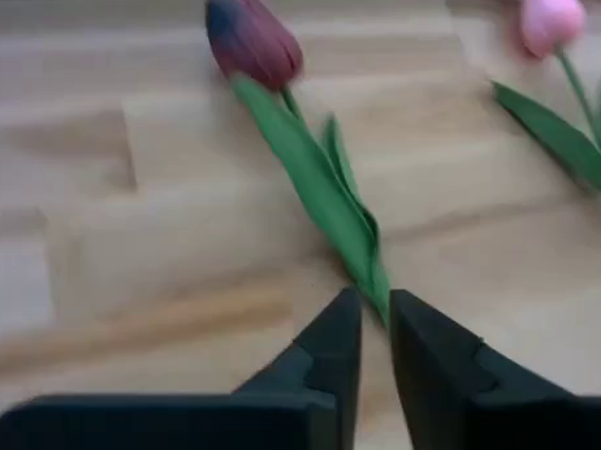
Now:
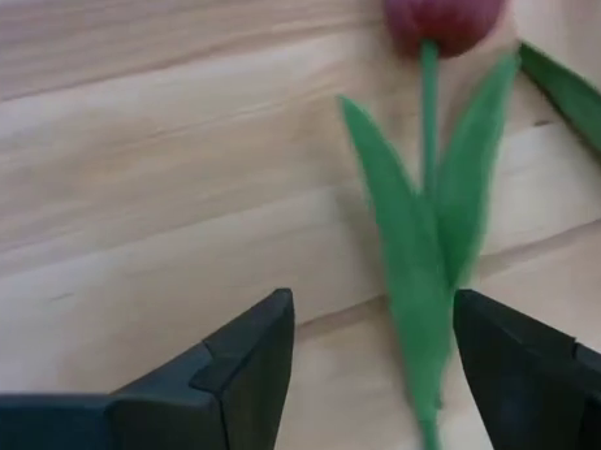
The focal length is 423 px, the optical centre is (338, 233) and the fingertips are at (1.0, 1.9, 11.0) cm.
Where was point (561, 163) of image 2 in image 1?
[529, 159]
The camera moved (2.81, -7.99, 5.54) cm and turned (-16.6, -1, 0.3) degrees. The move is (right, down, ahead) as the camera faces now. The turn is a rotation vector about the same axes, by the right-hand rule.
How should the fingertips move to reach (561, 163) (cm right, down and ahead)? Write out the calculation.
Same point in image 1: (529, 159)
Lens distortion: small
Corrected for the turn = (529, 159) rotated by (16.6, 1, -0.3) degrees = (557, 19)
Shift in y = 19 - 163 = -144 px
Pixels from centre = 19 - 233 = -214 px
Depth = (focal length * move down - pixels from centre * move ahead) / shift = (423 * (-7.99) - (-214) * 5.54) / (-144) = (-3379.77 - (-1185.56)) / (-144) = -2194.21 / (-144) = 15.2 cm
Right of the camera = (x - centre x) * depth / focal length = (561 - 338) * 15.2 / 423 = 8.0 cm
Down from the camera = (y - centre y) * depth / focal length = (163 - 233) * 15.2 / 423 = -2.5 cm
Offset = (right, down, depth) - fingertips = (8.0, -2.5, 15.2) - (1.0, 1.9, 11.0) = (7.0, -4.4, 4.2) cm
Between the fingers? no
